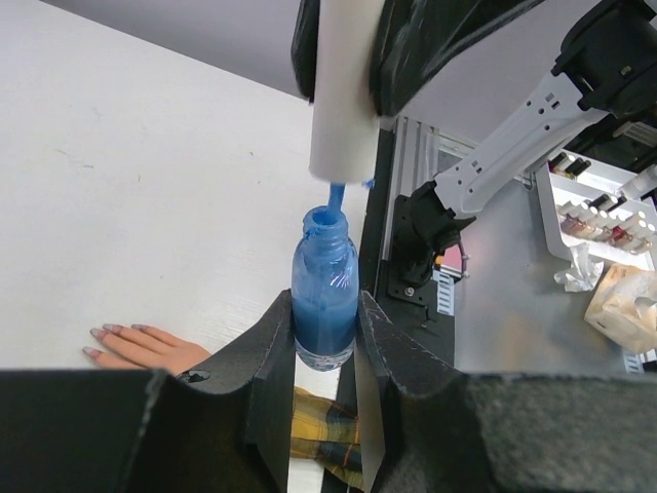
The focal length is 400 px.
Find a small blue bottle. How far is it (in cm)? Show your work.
Position in the image: (324, 297)
Edge pixels: (292, 288), (358, 288)
Size in the image = 358 − 292 = 66 px
Real size ≈ 2.0 cm
Depth = focal length × real size ÷ size in the image = 400 × 2.0 ÷ 66 = 12.1 cm
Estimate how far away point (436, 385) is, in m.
0.07
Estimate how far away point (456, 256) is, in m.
0.68
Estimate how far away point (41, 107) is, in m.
0.58
